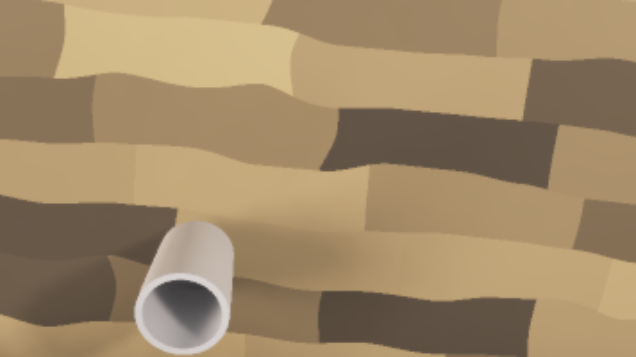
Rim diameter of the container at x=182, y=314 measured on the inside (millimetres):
29
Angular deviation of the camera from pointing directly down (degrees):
24
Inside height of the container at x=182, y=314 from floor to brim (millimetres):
40
